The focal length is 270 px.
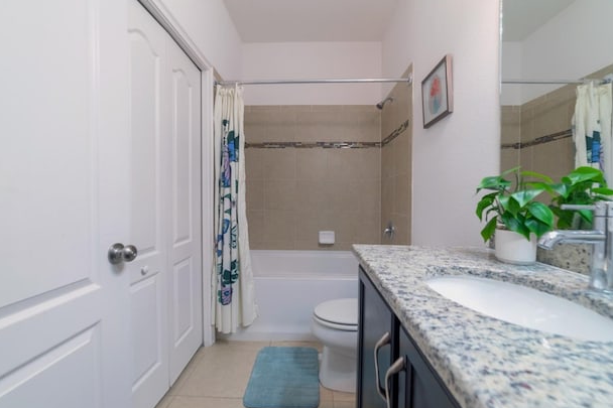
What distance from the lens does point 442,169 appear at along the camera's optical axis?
1417 mm

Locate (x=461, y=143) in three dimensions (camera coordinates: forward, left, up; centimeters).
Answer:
(125, -71, 28)

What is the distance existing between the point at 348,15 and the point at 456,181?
5.97 feet

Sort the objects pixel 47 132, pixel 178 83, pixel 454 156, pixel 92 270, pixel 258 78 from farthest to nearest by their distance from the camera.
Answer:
pixel 258 78 → pixel 178 83 → pixel 454 156 → pixel 92 270 → pixel 47 132

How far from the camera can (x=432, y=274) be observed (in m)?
0.76

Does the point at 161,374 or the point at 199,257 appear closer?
the point at 161,374

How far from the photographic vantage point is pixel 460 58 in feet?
4.07

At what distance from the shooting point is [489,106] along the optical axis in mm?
1085

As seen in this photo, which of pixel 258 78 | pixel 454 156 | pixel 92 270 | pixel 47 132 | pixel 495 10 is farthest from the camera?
pixel 258 78

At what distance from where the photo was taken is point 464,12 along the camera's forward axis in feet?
3.98

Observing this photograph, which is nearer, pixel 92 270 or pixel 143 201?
pixel 92 270

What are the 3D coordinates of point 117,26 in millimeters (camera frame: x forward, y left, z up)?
(851, 608, 570)

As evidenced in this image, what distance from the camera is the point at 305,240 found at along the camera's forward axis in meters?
2.76

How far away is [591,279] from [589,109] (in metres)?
0.46

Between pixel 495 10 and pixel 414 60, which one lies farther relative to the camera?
pixel 414 60

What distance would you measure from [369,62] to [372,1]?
634mm

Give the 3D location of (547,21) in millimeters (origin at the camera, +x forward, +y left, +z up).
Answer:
(851, -752, 568)

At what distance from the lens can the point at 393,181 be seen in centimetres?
227

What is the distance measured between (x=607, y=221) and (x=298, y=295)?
1.75 m

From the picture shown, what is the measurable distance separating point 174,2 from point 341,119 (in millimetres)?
1731

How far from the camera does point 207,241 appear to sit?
72.7 inches

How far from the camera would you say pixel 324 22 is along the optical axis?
2.37 metres

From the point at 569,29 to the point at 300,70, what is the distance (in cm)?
227
